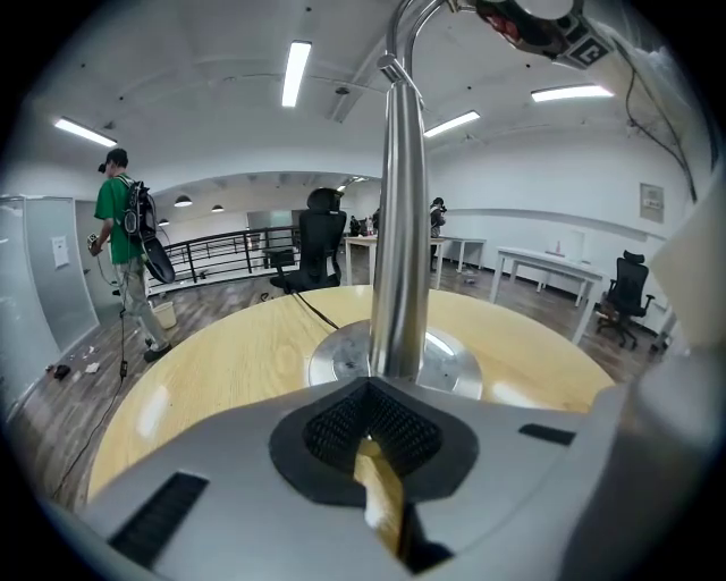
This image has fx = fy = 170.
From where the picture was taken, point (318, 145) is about 288.3 cm away.
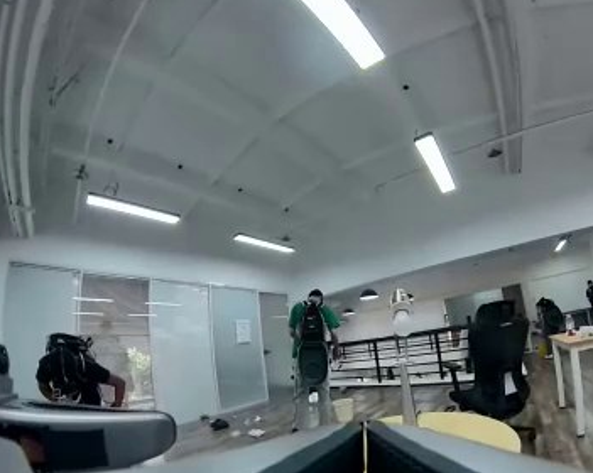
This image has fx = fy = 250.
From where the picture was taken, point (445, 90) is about 259.7 cm away.
